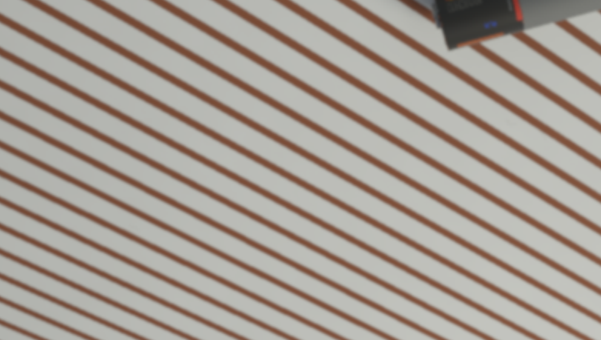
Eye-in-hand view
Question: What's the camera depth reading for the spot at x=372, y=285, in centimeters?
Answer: Estimated at 28.7 cm.

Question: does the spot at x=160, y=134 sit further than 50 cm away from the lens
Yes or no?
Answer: No

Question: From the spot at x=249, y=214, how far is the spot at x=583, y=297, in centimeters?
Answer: Estimated: 12.5 cm.

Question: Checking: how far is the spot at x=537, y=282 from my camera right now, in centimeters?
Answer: I'd say 28.3 cm.

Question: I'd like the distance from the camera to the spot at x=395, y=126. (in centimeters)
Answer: It's 25.2 cm away.

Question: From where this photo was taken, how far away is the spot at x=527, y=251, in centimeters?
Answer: 27.6 cm.

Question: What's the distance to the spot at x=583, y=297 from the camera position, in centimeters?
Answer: Approximately 28.6 cm.

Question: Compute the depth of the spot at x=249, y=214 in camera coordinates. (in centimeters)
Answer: That's 27.4 cm.

